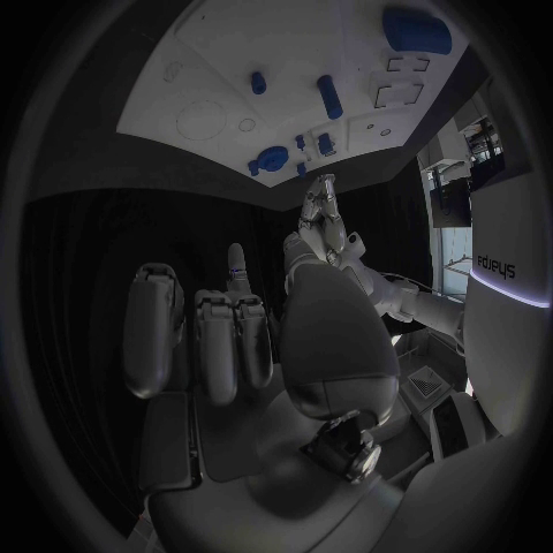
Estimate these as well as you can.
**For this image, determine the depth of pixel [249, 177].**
It's roughly 0.342 meters from the lens.

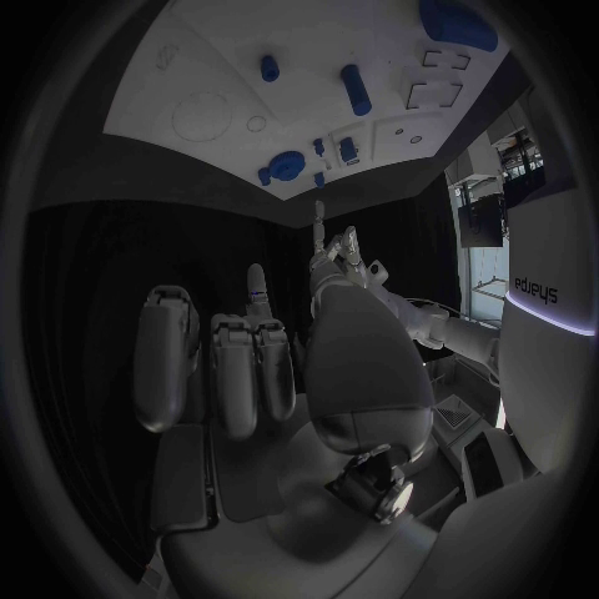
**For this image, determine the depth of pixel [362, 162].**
It's roughly 0.284 meters from the lens.

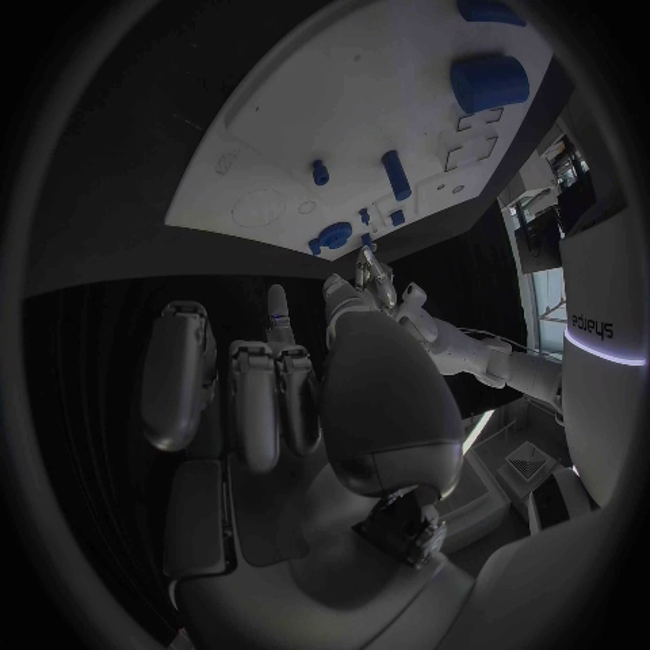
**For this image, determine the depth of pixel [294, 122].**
It's roughly 0.090 meters from the lens.

